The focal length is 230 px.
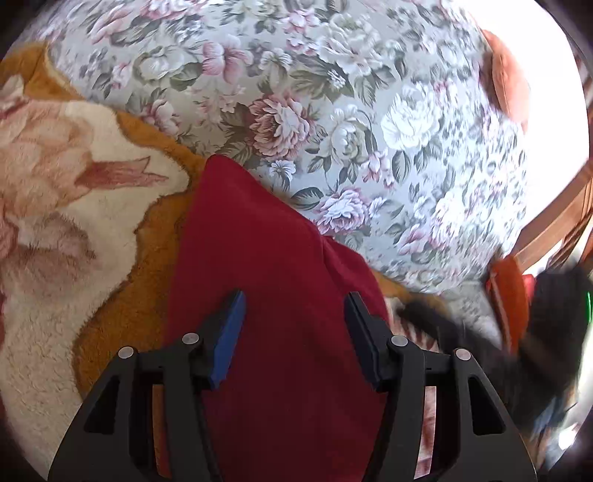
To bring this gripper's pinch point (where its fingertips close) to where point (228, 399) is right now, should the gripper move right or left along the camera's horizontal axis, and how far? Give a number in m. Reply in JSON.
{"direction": "left", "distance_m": 0.037}

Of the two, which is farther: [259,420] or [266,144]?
[266,144]

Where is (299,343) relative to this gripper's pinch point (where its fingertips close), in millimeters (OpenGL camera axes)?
(4, -30, -8)

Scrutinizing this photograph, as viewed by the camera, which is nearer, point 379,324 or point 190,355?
point 190,355

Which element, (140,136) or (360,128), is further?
(360,128)

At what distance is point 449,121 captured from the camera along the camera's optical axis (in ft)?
0.98

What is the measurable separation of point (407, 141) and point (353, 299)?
0.31m

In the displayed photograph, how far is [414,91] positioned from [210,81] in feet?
0.99

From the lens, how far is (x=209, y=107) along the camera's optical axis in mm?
222

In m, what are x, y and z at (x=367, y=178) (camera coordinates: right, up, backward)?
(0.107, 0.095, -0.310)

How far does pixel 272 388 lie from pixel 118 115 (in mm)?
300

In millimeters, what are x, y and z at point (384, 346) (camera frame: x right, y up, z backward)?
(35, -40, -78)

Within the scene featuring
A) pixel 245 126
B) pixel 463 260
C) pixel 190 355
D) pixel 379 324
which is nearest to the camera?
pixel 190 355

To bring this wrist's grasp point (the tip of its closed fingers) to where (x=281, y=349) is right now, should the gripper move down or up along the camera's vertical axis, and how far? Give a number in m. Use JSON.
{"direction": "down", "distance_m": 0.032}

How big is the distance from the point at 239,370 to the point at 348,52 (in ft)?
1.21

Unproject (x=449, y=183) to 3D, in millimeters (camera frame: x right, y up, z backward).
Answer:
(303, 117, -361)

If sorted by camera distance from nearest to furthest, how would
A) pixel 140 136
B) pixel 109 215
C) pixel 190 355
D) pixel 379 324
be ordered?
1. pixel 190 355
2. pixel 379 324
3. pixel 109 215
4. pixel 140 136

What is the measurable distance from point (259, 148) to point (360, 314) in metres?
0.23

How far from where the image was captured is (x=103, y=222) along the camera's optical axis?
0.12 meters

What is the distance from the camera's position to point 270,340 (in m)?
0.13

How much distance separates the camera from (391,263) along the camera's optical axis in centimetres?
40.1

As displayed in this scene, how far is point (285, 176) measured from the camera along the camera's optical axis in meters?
0.29

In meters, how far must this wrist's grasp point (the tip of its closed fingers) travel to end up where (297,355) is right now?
0.04

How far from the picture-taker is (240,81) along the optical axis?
214mm

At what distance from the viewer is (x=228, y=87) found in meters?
0.21

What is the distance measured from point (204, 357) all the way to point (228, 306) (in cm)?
3.5

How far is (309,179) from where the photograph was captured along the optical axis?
0.968 ft
